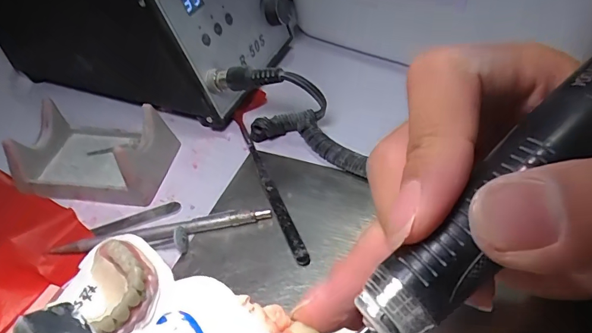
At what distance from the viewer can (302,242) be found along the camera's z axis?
259mm

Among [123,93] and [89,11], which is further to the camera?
[123,93]

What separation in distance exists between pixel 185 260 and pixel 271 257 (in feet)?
0.175

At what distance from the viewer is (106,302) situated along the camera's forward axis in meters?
0.236

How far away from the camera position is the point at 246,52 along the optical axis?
0.368 meters

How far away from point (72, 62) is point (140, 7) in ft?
0.381

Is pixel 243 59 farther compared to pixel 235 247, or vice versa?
pixel 243 59

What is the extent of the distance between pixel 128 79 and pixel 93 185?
9.6cm

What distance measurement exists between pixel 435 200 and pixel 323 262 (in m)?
0.168

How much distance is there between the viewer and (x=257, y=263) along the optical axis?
0.258 metres

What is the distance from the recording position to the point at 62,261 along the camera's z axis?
0.271m

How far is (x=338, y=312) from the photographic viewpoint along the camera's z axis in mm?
113

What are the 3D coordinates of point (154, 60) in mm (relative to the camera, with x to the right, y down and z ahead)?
(-105, -79, 322)

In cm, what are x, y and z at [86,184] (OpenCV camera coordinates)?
(-14.6, 1.2, 30.2)

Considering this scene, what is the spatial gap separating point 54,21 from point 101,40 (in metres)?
0.046

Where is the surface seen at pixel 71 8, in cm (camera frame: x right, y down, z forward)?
(-16.4, -11.5, 31.7)

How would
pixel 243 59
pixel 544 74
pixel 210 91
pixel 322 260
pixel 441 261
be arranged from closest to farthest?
1. pixel 441 261
2. pixel 544 74
3. pixel 322 260
4. pixel 210 91
5. pixel 243 59

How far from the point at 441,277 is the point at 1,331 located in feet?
0.797

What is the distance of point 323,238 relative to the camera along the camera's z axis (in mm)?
268

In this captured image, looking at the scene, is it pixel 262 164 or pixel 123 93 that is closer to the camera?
pixel 262 164

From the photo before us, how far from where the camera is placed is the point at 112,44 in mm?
324

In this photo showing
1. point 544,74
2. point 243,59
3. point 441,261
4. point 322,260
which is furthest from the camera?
point 243,59

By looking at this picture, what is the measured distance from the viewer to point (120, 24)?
0.306m
